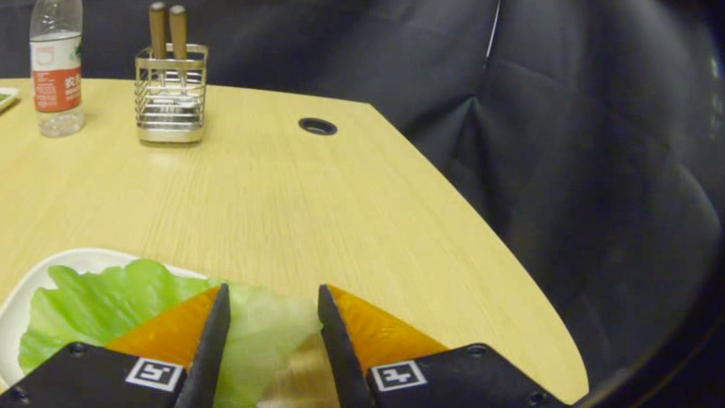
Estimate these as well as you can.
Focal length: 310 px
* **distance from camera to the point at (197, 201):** 0.223 m
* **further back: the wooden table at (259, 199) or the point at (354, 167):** The point at (354, 167)
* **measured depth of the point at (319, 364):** 0.147 m
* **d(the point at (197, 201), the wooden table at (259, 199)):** 0.054 m
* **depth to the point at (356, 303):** 0.134 m
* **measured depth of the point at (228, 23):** 0.484 m
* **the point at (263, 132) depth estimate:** 0.368 m
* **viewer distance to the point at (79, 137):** 0.226 m
